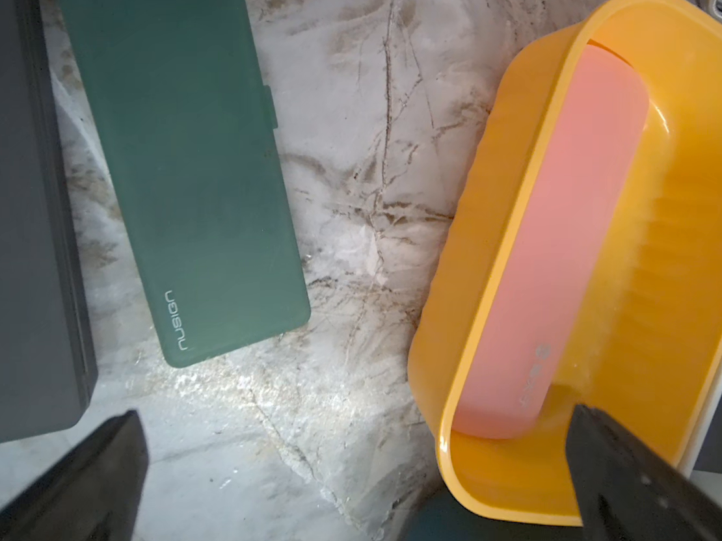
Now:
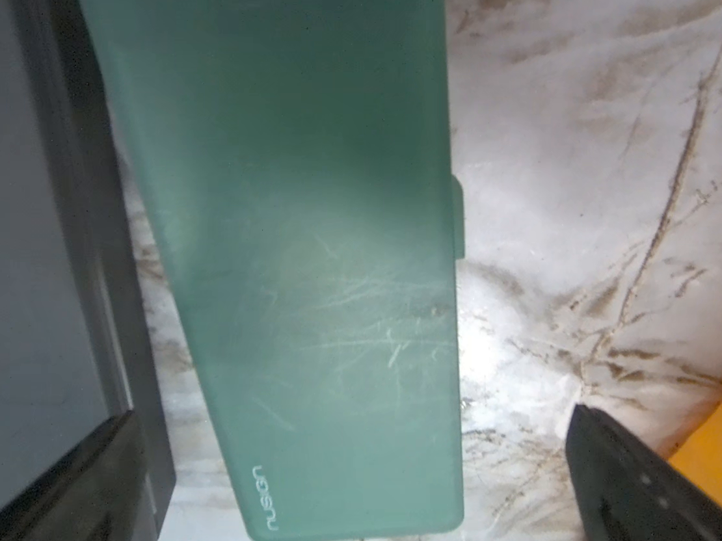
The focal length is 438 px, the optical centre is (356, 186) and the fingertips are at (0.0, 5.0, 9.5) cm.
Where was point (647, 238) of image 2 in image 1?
[383, 129]
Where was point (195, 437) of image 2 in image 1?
[114, 327]
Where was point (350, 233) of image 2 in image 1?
[212, 119]
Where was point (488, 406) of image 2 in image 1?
[322, 258]
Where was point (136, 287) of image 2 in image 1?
[68, 199]
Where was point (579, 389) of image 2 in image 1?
[373, 235]
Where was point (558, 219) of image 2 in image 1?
[334, 122]
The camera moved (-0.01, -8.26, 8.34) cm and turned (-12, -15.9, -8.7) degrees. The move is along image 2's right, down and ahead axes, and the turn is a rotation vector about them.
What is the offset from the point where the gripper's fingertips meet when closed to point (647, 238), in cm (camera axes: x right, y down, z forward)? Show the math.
Match in image 1: (383, 129)
Lens distortion: small
With the camera's turn undone = (383, 129) rotated by (12, 15.9, 8.7) degrees = (533, 40)
Parallax in y = 40 - 238 = -198 px
Pixels from centre = 40 - 186 = -146 px
Depth = (focal length * move down - pixels from centre * move ahead) / parallax = (438 * (-8.26) - (-146) * 8.34) / (-198) = (-3617.88 - (-1217.64)) / (-198) = -2400.24 / (-198) = 12.1 cm
Right of the camera = (x - centre x) * depth / focal length = (647 - 356) * 12.1 / 438 = 8.0 cm
Down from the camera = (y - centre y) * depth / focal length = (238 - 186) * 12.1 / 438 = 1.4 cm
From the fingertips = (right, down, depth) - fingertips = (8.0, 1.4, 12.1) - (0.0, 5.0, 9.5) = (8.0, -3.6, 2.6) cm
Between the fingers? no
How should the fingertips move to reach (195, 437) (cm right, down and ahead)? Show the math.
Match in image 1: (114, 327)
Lens distortion: small
With the camera's turn undone = (114, 327) rotated by (12, 15.9, 8.7) degrees = (251, 197)
Parallax in y = 197 - 437 = -240 px
Pixels from centre = 197 - 186 = 11 px
Depth = (focal length * move down - pixels from centre * move ahead) / parallax = (438 * (-8.26) - 11 * 8.34) / (-240) = (-3617.88 - 91.74) / (-240) = -3709.62 / (-240) = 15.5 cm
Right of the camera: about -5.7 cm
Down from the camera: about 8.3 cm
From the fingertips = (right, down, depth) - fingertips = (-5.7, 8.3, 15.5) - (0.0, 5.0, 9.5) = (-5.7, 3.3, 6.0) cm
Between the fingers? no
